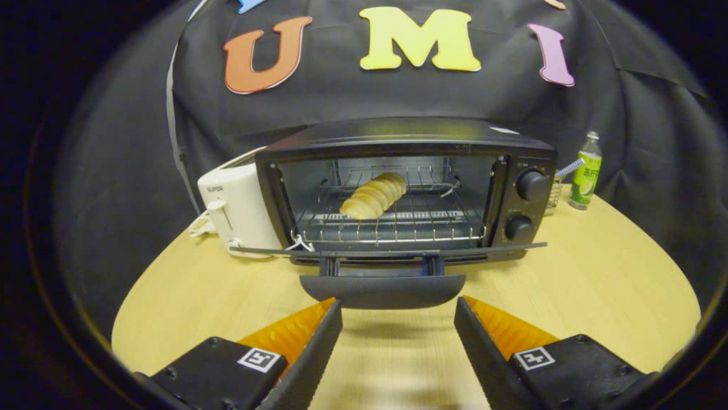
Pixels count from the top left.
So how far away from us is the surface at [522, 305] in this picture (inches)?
8.0 inches
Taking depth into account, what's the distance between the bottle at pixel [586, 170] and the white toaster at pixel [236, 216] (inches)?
26.8 inches
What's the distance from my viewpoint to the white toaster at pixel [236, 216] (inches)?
12.0 inches
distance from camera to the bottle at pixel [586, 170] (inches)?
12.5 inches
